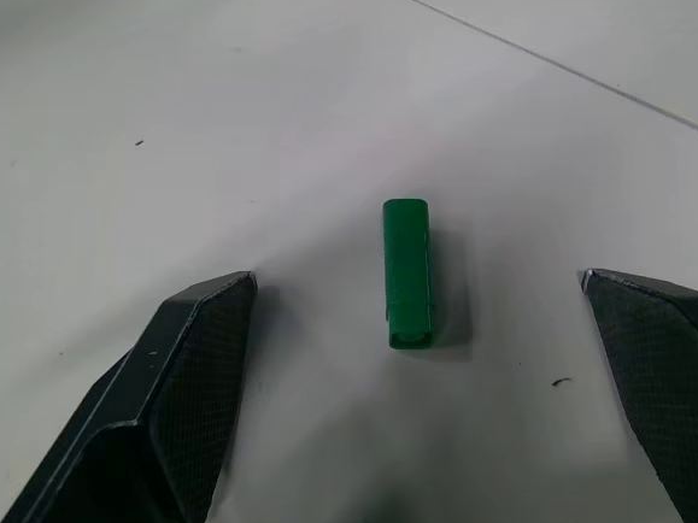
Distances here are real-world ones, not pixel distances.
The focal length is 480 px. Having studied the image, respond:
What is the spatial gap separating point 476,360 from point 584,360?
0.88 inches

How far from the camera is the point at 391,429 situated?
0.307ft

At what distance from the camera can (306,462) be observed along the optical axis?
9.2cm

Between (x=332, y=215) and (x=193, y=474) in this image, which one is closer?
(x=193, y=474)

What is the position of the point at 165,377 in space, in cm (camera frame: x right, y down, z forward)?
(-2.4, 1.6, 6.3)

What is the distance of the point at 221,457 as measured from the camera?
7.7 centimetres

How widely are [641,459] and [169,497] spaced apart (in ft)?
0.272

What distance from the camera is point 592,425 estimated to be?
0.091m

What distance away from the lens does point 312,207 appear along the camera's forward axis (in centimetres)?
12.3

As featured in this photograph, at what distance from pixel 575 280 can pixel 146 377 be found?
91 mm

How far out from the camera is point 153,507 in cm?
6.4

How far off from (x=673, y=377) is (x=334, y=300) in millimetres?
65

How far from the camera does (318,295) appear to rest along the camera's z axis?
0.359 ft

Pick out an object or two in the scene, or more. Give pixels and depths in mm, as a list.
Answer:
- cap (408,272): 97 mm

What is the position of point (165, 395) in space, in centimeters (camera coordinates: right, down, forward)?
(-2.4, 1.8, 6.2)

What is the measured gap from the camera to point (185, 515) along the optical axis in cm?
6.5

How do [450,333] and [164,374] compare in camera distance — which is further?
[450,333]

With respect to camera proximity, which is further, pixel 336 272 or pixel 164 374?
pixel 336 272
